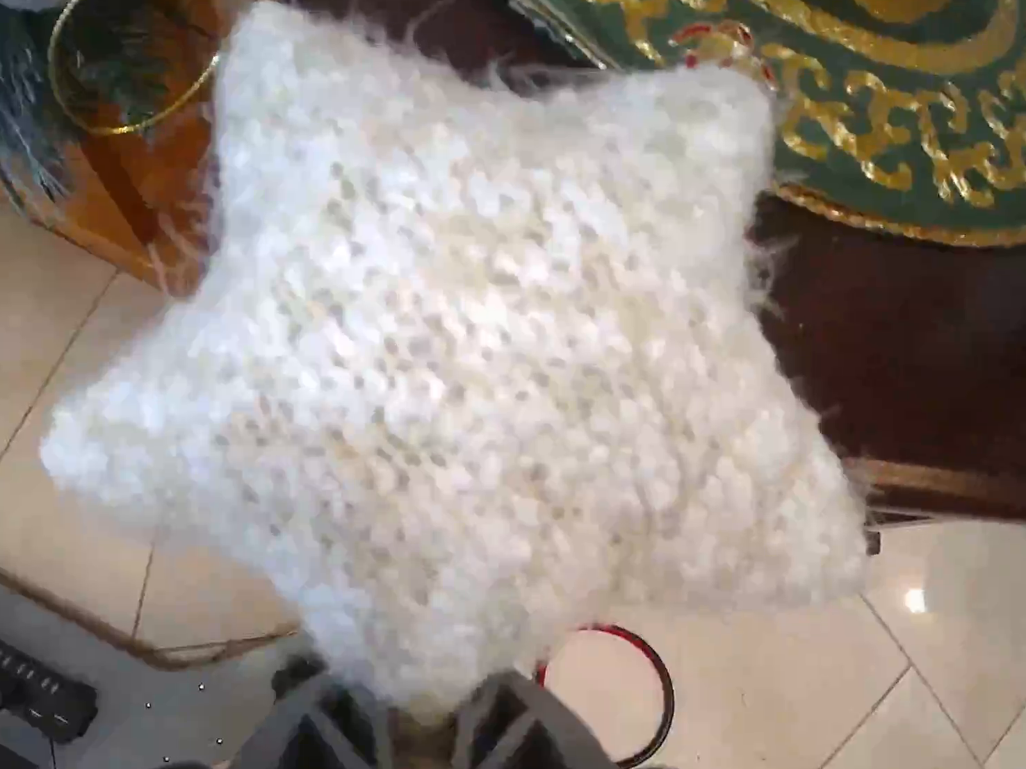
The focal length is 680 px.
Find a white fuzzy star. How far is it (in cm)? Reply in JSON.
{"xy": [467, 358], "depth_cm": 7.7}
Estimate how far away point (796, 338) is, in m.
0.136
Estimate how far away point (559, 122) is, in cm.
8.2
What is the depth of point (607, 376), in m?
0.079
